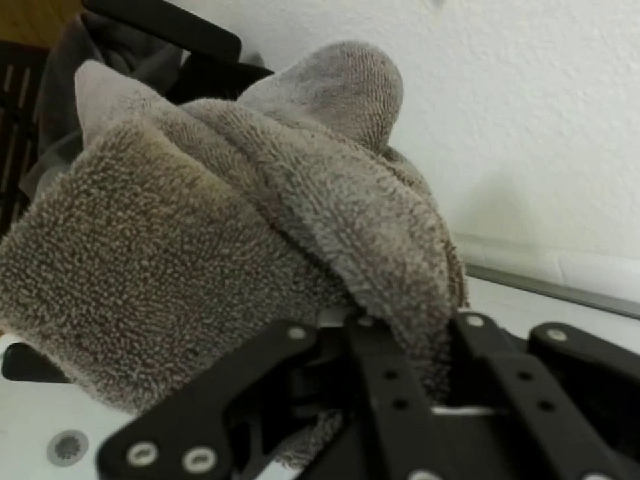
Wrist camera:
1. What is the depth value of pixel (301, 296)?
14.4 centimeters
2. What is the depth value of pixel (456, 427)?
9.3 centimeters
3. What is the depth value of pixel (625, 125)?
47.5 centimeters
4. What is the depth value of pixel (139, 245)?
14.4 centimeters
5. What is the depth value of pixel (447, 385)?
13.1 centimeters
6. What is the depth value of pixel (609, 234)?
56.6 centimeters
